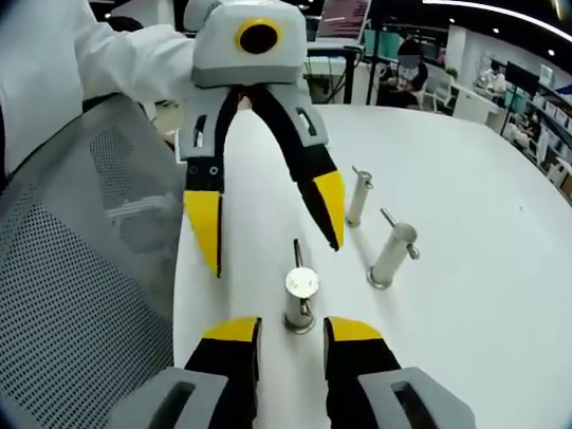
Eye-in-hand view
distance from the point at column 205, row 264 to the point at column 447, row 133 (centimeters) = 66.7
camera range to the point at column 205, row 264 (centimeters) = 20.2
the point at column 105, row 193 depth value (centimeters) = 18.4
distance camera to the point at column 318, row 220 (centimeters) = 14.5
depth of the point at column 447, row 133 (centimeters) = 48.3
